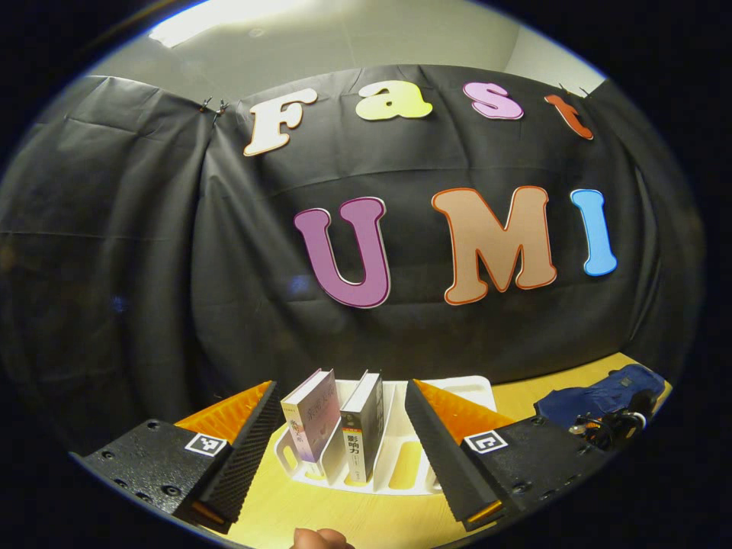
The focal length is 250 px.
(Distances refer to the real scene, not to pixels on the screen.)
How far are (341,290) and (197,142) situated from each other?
817 millimetres

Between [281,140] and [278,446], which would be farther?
[281,140]

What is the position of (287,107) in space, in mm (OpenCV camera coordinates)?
(-284, -746, 708)

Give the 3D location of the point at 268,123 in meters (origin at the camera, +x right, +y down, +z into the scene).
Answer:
(-0.353, -0.662, 0.707)

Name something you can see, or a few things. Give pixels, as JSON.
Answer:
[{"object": "table", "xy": [380, 521]}]

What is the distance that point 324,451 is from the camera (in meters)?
0.27

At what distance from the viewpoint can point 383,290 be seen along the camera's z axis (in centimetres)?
62.6

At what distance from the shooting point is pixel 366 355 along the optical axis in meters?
0.67

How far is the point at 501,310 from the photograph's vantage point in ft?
1.86

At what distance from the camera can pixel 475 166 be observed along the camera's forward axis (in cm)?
55.7

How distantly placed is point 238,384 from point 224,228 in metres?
0.55

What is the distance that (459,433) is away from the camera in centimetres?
7.8

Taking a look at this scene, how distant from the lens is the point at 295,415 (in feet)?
0.97

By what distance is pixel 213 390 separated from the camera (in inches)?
22.09

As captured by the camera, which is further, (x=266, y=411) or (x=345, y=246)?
(x=345, y=246)

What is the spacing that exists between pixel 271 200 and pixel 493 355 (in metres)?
0.85

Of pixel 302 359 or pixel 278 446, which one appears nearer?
pixel 278 446

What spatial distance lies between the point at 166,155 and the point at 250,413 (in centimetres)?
85.9
